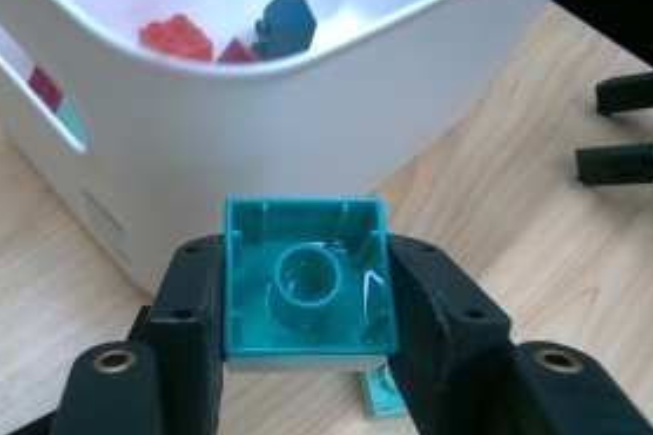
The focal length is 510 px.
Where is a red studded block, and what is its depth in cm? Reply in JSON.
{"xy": [172, 36], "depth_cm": 28.7}
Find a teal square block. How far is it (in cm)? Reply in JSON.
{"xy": [311, 309], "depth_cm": 9.2}
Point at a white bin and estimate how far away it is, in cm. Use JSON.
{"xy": [304, 125], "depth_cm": 14.0}
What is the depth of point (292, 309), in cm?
9.3
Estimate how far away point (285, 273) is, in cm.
10.1
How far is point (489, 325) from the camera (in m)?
0.072
